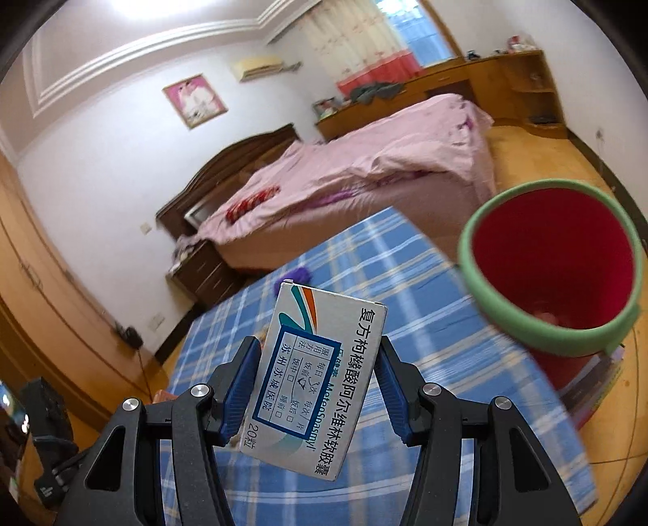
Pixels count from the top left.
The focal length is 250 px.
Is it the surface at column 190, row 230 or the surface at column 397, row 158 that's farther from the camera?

the surface at column 190, row 230

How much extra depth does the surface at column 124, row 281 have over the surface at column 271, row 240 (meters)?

~0.25 metres

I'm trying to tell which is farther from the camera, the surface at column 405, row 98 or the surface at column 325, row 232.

the surface at column 405, row 98

